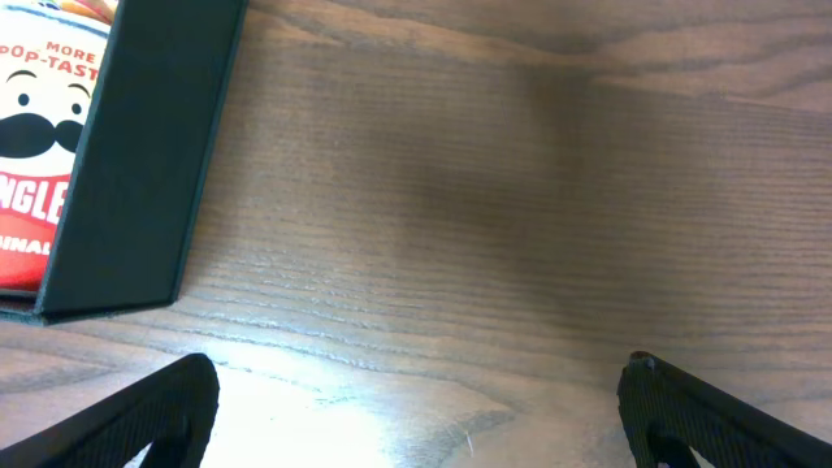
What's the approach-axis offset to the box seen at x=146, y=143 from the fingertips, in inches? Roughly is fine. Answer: 4 inches
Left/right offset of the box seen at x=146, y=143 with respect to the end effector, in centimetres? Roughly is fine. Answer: left: 11 centimetres
